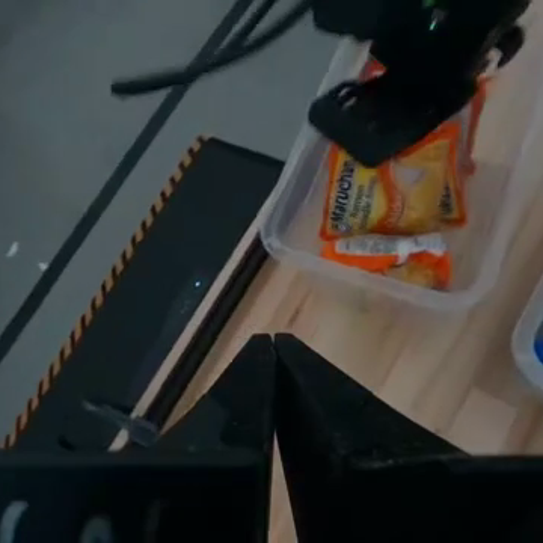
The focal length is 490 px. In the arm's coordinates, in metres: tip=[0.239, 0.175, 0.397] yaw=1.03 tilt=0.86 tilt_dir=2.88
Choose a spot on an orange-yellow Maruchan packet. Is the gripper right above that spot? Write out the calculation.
Orange-yellow Maruchan packet: at (385, 201)
Going straight down, the gripper lands at: (383, 483)
Gap right in the picture ≈ 0.039 m
Gap up in the picture ≈ 0.221 m
Picture right, in the arm's axes = (cos(yaw), sin(yaw)) = (cos(1.03), sin(1.03)) = (0.515, 0.857)
Picture up, in the arm's axes = (-sin(yaw), cos(yaw)) = (-0.857, 0.515)
Move = gap right × picture right + gap up × picture up = 0.039 × (0.515, 0.857) + 0.221 × (-0.857, 0.515) = (-0.169, 0.147) m
Goal = tip + move = (0.239, 0.175) + (-0.169, 0.147) = (0.070, 0.322) m
Length of the move = √((-0.169)² + 0.147²) = 0.224 m
Lined up (within 0.02 m)? 0.224 ≥ 0.02, so no
